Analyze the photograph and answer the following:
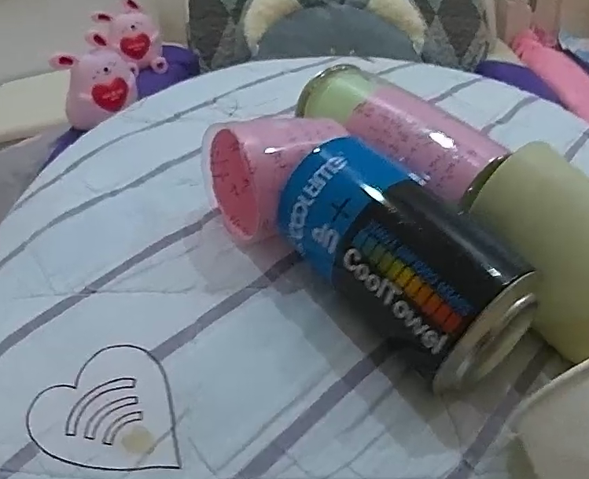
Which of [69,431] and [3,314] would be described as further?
[3,314]

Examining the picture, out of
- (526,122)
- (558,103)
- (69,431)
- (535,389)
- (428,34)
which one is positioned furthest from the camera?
(428,34)

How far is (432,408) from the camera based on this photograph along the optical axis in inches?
7.25

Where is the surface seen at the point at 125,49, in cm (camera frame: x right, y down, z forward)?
(-29.3, -36.7, 82.2)

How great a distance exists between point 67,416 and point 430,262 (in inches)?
6.16

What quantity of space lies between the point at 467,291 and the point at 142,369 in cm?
13.5

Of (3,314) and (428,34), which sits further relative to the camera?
(428,34)

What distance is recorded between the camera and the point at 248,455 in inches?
6.51

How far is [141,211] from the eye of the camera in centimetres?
28.2

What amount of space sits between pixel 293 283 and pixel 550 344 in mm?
130

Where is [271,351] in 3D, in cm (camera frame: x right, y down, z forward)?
(-0.9, 4.7, 20.3)

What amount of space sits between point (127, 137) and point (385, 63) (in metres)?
0.280

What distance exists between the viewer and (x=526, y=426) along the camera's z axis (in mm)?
149

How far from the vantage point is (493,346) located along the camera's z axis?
0.570ft

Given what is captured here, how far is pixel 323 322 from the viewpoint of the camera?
0.218 metres

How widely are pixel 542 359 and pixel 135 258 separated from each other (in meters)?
0.213

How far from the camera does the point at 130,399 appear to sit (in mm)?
181

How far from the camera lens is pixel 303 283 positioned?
0.236 m

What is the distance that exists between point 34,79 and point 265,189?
1.308 m

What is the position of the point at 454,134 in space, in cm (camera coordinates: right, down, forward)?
(8.2, -5.6, 23.6)

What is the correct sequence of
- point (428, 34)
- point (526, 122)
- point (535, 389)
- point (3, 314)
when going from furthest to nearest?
point (428, 34) > point (526, 122) > point (3, 314) > point (535, 389)

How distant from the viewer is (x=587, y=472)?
123mm

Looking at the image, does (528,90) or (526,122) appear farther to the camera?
(528,90)
